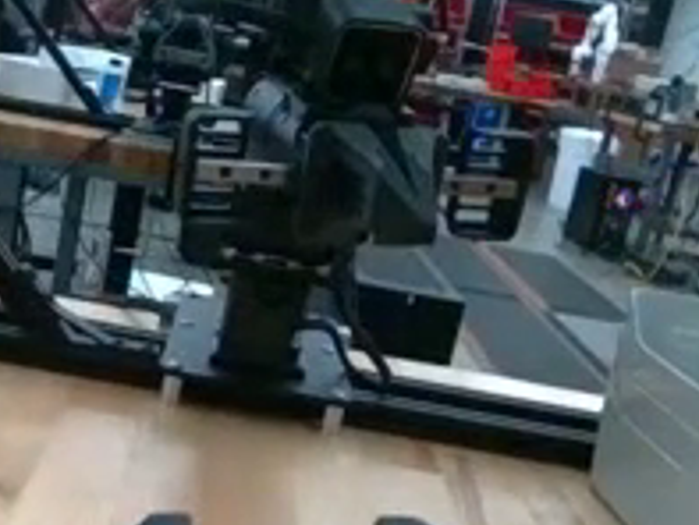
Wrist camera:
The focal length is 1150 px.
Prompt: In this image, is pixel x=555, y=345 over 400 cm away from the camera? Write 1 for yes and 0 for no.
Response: 0

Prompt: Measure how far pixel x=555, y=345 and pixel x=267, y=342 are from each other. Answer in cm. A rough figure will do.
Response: Roughly 245 cm in a straight line.

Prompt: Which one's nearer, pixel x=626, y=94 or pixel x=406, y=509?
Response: Pixel x=406, y=509 is nearer.

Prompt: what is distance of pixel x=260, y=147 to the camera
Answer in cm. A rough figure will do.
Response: Around 61 cm.

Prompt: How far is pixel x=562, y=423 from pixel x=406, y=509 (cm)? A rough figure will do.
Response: Close to 18 cm.

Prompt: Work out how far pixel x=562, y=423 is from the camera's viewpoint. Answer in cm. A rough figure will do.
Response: It's 78 cm away.

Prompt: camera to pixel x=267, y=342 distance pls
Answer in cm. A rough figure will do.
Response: Estimated at 72 cm.

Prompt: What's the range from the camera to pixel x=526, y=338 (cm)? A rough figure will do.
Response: I'd estimate 308 cm.

